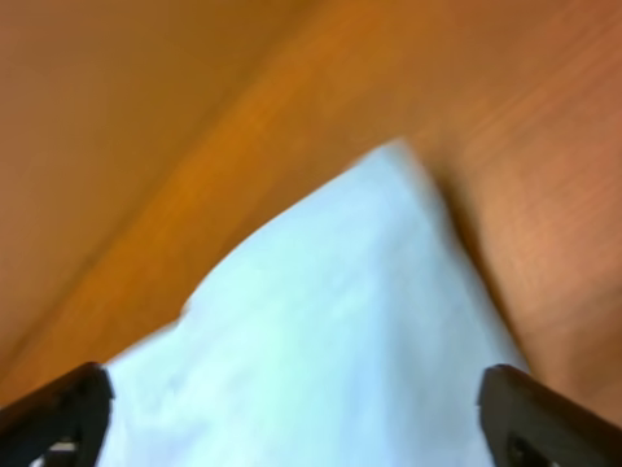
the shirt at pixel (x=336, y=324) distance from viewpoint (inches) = 10.6
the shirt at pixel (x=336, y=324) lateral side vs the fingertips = right
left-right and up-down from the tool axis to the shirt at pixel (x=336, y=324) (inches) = right: 1.0, then down: 3.7
